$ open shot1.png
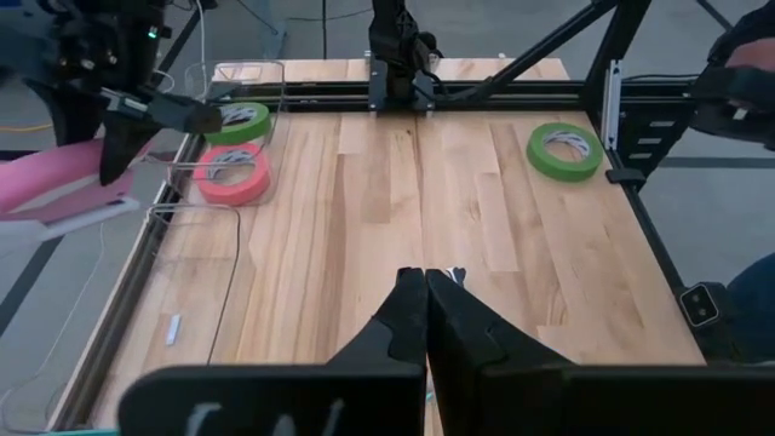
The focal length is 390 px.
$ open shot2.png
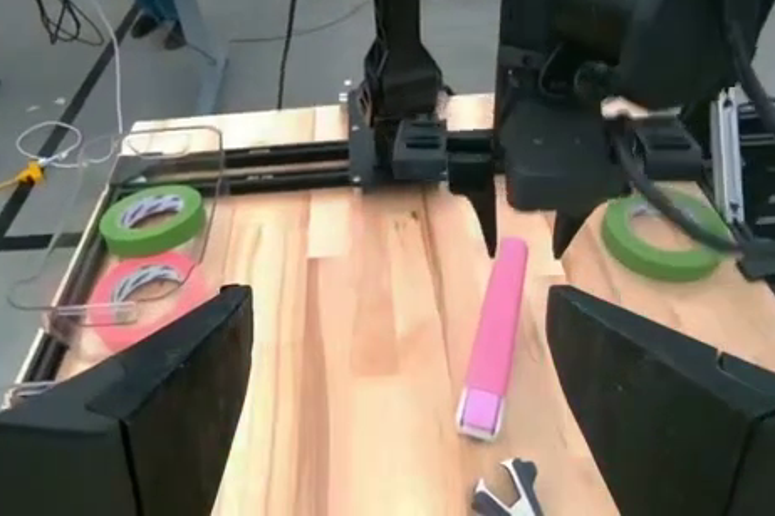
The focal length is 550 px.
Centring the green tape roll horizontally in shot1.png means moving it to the left.
